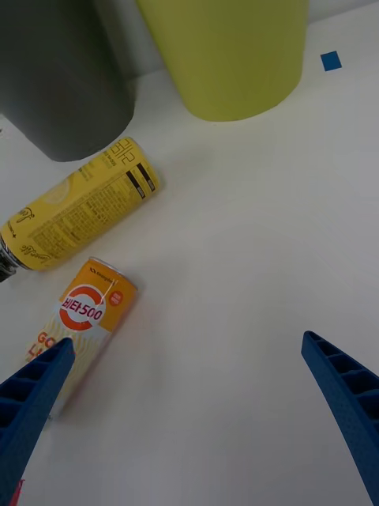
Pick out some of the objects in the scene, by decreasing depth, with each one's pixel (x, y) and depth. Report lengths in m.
1. blue square: [331, 61], 0.378 m
2. yellow-green bin: [227, 60], 0.307 m
3. yellow bottle: [49, 230], 0.298 m
4. orange and white can: [88, 311], 0.241 m

